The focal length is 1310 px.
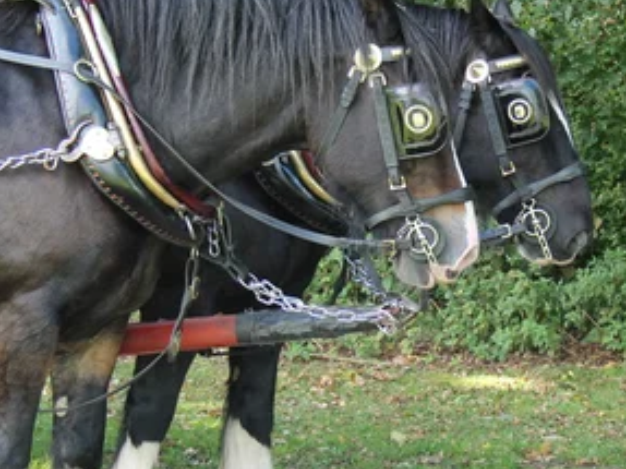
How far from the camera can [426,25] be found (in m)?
4.15

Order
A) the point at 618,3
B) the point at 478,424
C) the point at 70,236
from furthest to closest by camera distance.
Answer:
1. the point at 478,424
2. the point at 618,3
3. the point at 70,236

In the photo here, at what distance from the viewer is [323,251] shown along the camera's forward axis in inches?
206

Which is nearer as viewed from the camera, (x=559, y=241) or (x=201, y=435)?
(x=559, y=241)

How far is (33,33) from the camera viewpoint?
405 centimetres

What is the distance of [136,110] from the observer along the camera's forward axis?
3.93 metres

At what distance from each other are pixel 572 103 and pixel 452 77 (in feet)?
15.4

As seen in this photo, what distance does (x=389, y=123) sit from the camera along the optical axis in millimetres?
3875

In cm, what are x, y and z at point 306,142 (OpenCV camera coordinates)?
(-2, -28, 406)

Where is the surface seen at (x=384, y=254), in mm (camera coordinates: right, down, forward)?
(226, 62, 4117)

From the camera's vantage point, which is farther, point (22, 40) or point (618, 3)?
point (618, 3)

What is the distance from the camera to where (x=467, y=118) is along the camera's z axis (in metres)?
4.19

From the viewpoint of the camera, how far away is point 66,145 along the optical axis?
377cm

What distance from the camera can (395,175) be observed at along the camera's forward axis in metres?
3.89

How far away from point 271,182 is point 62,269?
1250mm

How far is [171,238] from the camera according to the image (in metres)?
3.95

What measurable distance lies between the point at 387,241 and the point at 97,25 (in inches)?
42.1

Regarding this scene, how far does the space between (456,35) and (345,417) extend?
14.9 feet

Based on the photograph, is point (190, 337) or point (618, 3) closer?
point (190, 337)

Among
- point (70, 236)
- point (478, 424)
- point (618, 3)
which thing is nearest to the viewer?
point (70, 236)

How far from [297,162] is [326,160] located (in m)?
0.84

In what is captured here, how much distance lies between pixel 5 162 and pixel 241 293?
146 cm

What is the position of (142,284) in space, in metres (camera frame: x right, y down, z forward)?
(-0.53, 0.16, 4.07)
